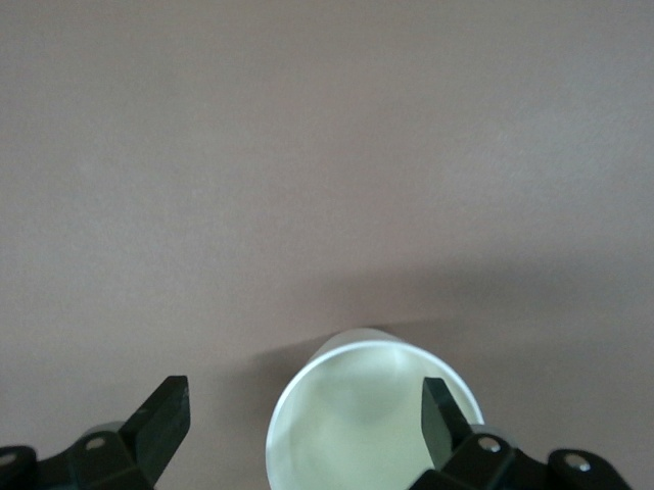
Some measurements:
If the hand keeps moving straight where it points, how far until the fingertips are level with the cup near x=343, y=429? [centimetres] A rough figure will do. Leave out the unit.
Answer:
4
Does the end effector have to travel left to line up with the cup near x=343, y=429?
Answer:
no
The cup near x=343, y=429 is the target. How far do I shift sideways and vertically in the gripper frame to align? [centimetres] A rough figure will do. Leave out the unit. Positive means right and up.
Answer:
[2, -4]
